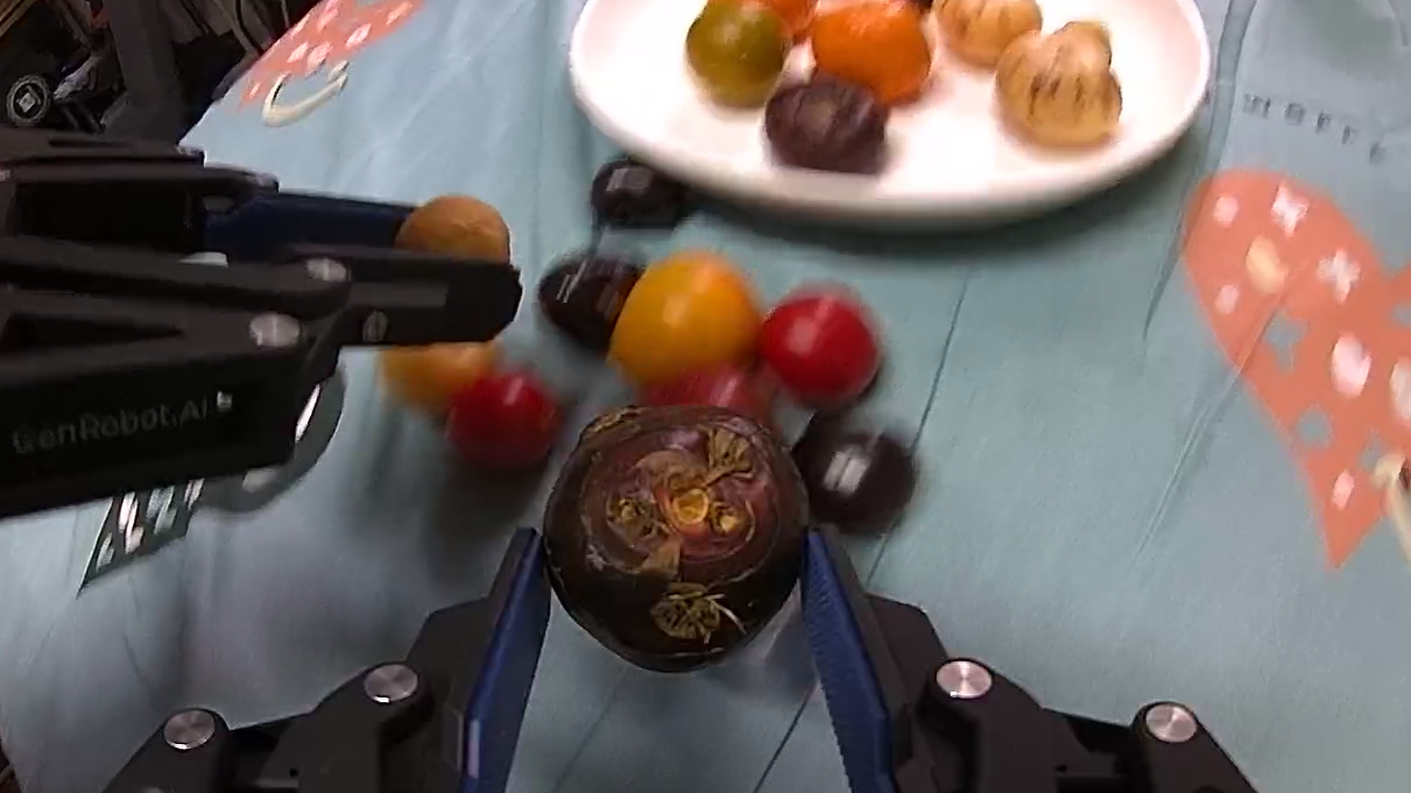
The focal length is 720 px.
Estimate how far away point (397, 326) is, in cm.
12.0
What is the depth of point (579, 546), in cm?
10.7
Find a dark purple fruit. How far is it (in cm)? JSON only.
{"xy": [679, 536], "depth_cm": 10.7}
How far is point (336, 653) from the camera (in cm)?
18.3
